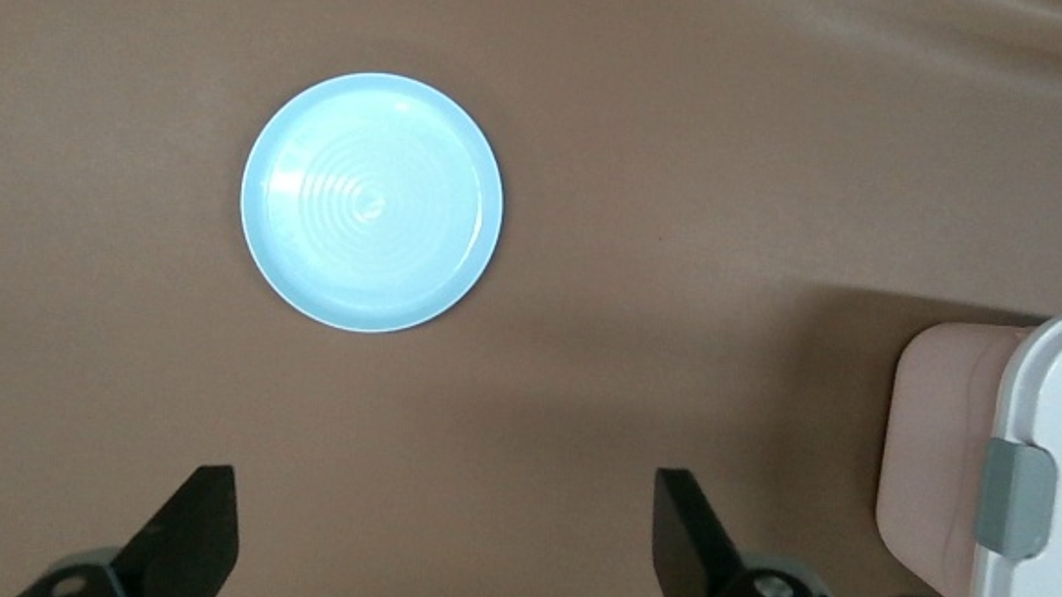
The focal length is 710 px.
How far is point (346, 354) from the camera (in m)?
0.523
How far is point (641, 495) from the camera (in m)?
0.545
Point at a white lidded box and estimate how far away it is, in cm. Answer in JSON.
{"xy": [1015, 471], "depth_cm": 40.8}
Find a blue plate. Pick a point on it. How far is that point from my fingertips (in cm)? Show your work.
Where the fingertips would meet: at (444, 508), depth ≈ 16.4 cm
Blue plate: at (374, 202), depth ≈ 51.9 cm
Ahead = object depth − fingertip depth = 51.9 − 16.4 = 35.5 cm
Right of the fingertips ≈ -7.3 cm
Down from the fingertips ≈ -9.0 cm
Straight-line distance = √(ahead² + right² + down²) = √(35.5² + (-7.3)² + (-9.0)²) = 37.3 cm
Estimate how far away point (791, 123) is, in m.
0.558
